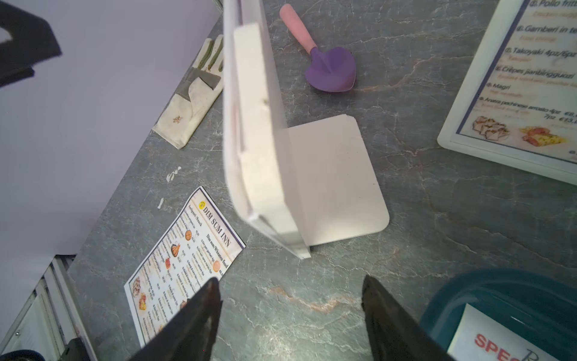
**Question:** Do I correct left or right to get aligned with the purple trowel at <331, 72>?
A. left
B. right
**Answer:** B

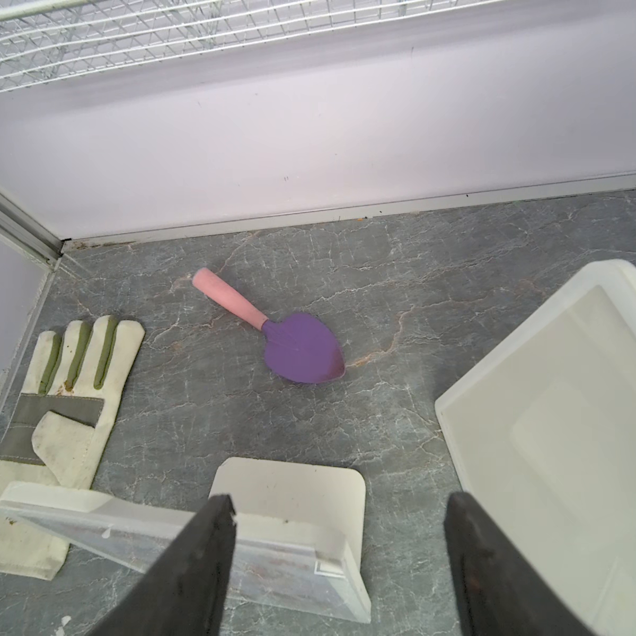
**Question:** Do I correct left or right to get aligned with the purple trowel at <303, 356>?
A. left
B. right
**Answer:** A

